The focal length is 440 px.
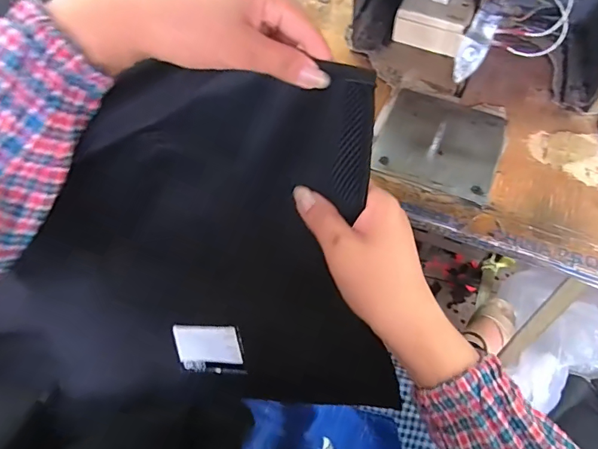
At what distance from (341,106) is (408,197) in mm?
149

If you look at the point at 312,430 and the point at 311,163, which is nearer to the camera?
the point at 311,163

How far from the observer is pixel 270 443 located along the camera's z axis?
0.455m

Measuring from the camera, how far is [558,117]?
47.2 centimetres

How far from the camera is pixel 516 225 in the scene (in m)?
0.396

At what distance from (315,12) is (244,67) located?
354 millimetres

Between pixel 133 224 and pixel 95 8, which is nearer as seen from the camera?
pixel 95 8

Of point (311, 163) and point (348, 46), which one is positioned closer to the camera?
point (311, 163)

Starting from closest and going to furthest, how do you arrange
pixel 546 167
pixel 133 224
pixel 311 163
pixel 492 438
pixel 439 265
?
pixel 492 438 → pixel 311 163 → pixel 133 224 → pixel 546 167 → pixel 439 265

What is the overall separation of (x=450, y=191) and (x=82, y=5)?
324 mm

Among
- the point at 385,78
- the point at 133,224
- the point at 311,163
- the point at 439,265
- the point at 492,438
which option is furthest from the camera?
the point at 439,265

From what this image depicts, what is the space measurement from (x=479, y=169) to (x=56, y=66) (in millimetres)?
363

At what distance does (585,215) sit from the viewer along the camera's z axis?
1.304ft

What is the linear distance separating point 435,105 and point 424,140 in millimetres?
58

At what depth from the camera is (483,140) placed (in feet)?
1.484

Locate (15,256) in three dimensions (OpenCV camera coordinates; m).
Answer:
(-0.157, 0.018, 0.270)

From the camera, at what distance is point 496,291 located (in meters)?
1.059

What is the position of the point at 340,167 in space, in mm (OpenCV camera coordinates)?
(30, -39, 301)

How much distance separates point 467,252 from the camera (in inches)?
47.01

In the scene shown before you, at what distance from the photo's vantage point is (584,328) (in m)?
0.835

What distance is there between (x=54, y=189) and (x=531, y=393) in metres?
0.835

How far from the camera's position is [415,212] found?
407 mm

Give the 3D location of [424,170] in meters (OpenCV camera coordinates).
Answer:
(0.130, -0.055, 0.434)
